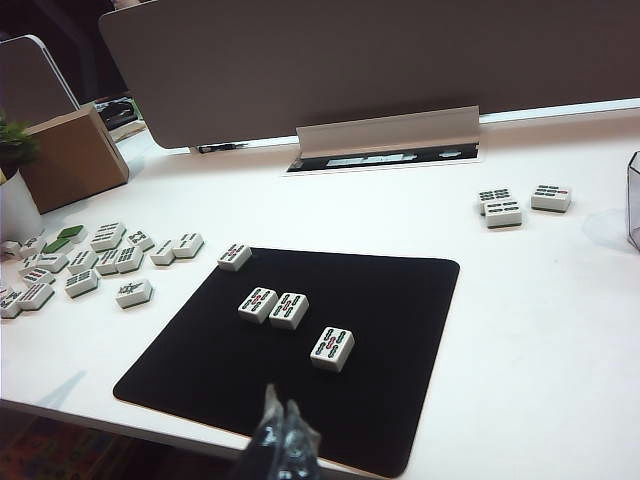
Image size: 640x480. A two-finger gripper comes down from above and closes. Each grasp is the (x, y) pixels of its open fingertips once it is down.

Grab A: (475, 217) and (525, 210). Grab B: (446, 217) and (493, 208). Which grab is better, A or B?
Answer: A

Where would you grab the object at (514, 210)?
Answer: [[474, 215], [523, 207]]

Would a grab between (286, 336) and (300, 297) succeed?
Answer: Yes

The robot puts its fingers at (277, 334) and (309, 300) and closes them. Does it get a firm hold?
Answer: Yes

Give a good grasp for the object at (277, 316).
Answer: [[267, 334], [314, 300]]

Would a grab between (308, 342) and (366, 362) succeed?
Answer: Yes

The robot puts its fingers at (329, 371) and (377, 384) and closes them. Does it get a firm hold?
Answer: No

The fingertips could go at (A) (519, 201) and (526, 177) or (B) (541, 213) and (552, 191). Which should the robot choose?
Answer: B

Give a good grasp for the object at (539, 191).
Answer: [[527, 200], [576, 208]]

